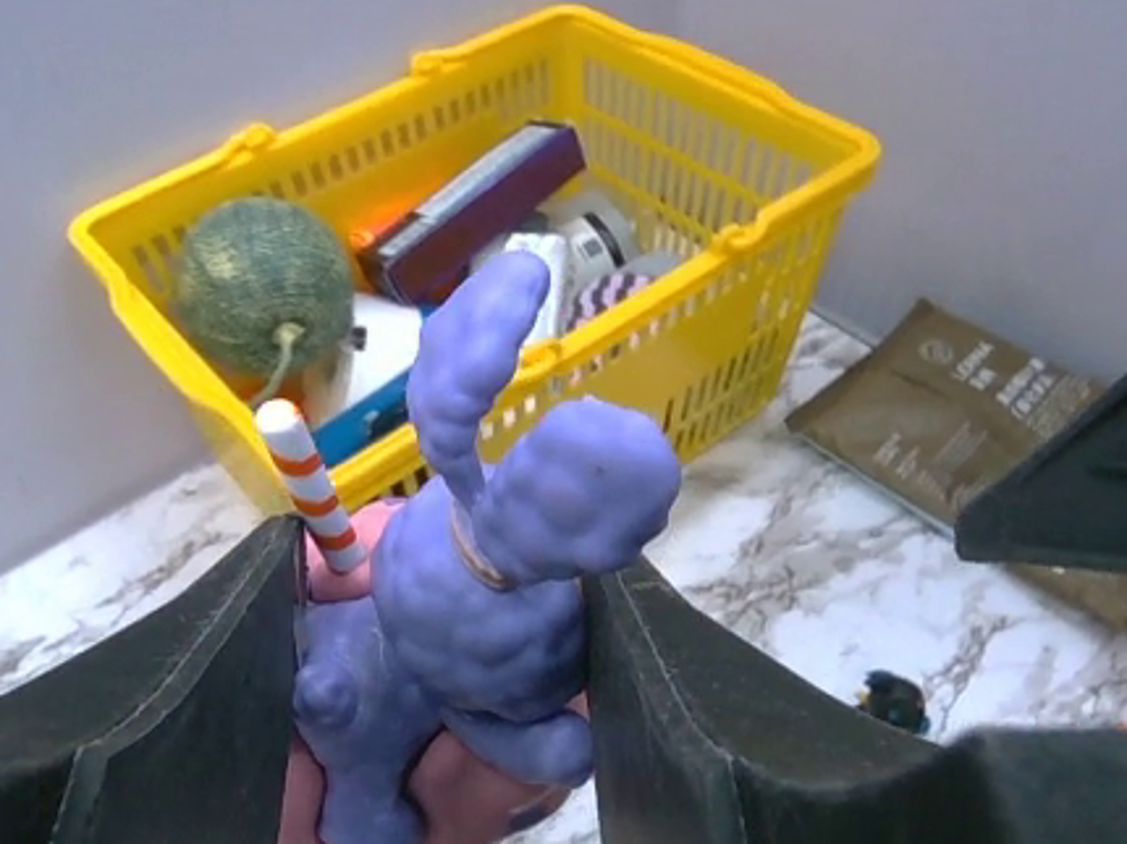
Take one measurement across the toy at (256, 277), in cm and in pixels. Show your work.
Actual size ≈ 11.9 cm
Edges: (208, 212), (317, 360)
Apparent size = sqrt((317 - 208)^2 + (360 - 212)^2) = 184 px
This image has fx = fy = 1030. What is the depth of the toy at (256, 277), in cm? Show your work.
Distance from the camera = focal length * actual size / apparent size = 1030 * 11.9 / 184 = 66.6 cm
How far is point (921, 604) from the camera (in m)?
0.698
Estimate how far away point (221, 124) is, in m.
0.710
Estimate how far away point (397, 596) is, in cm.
13.1
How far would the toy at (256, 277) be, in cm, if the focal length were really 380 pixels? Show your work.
Distance from the camera = focal length * actual size / apparent size = 380 * 11.9 / 184 = 24.6 cm
